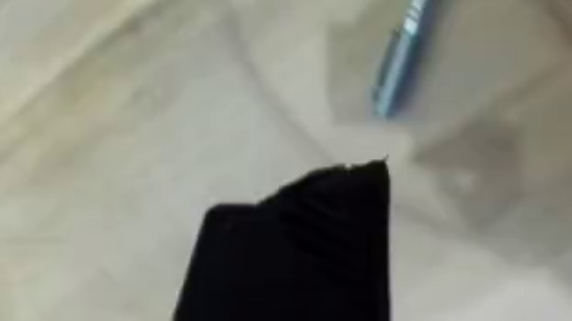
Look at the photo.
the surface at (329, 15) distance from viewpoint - 32.9 cm
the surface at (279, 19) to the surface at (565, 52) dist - 14.2 cm
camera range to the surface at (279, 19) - 33.6 cm
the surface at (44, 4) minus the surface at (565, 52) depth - 6.2 cm
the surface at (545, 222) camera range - 33.6 cm
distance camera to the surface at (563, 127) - 31.6 cm
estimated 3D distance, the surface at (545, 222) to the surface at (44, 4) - 28.4 cm
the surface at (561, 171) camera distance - 32.4 cm
